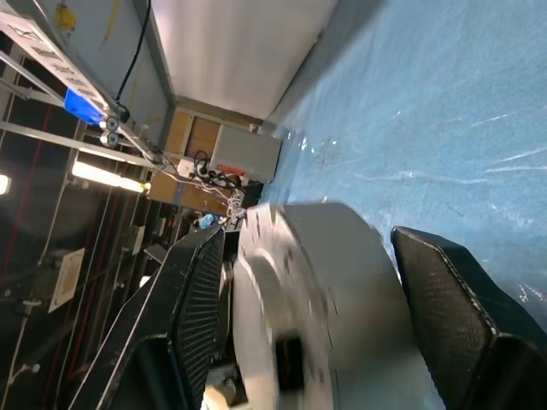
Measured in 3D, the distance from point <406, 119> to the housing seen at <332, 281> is 26 cm.
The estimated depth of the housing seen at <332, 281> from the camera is 8 cm.
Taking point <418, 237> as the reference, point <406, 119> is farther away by 21 cm.
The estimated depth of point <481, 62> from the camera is 22 cm.
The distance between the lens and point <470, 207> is 20 cm.
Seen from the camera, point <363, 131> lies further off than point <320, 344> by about 32 cm.
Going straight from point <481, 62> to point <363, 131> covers 17 cm.
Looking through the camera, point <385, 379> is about 8 cm away.
